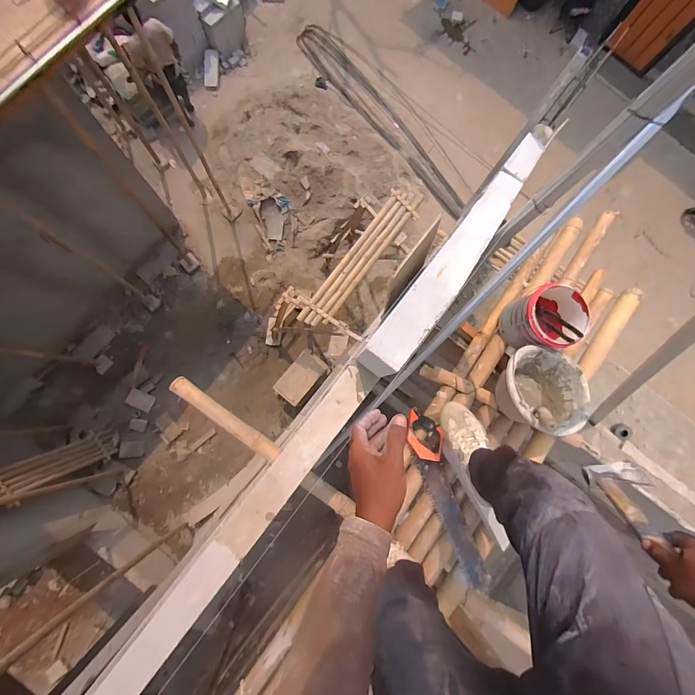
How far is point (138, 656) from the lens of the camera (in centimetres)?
70.7

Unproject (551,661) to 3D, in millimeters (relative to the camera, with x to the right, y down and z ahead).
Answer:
(231, 354, 389)

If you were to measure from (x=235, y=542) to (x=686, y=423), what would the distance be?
224.2 cm

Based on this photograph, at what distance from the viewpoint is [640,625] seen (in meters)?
0.368

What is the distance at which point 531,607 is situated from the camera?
456mm

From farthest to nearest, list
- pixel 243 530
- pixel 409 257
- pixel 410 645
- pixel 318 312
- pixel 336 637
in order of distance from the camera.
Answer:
1. pixel 318 312
2. pixel 409 257
3. pixel 243 530
4. pixel 410 645
5. pixel 336 637

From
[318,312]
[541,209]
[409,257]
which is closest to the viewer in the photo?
[541,209]

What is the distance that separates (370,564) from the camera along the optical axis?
0.368m

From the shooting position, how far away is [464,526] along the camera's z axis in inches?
42.00

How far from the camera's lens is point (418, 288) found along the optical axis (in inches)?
25.12

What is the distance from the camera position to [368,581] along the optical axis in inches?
14.21

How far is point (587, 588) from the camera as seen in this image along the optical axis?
0.399 metres

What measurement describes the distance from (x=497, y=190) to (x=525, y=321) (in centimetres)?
38.7

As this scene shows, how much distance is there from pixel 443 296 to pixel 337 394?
1.070 ft

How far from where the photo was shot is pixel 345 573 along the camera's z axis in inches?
14.31

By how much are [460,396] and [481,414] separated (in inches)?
3.54

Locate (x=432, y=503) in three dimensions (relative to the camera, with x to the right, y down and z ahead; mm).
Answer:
(264, 485, 1073)

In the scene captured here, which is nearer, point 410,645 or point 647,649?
point 647,649

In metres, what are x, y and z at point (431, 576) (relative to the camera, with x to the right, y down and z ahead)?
(0.253, 0.690, 1.040)

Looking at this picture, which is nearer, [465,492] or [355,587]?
[355,587]

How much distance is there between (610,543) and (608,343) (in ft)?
3.142

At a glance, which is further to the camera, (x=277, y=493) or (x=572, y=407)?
(x=572, y=407)

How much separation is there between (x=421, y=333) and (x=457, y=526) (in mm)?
756
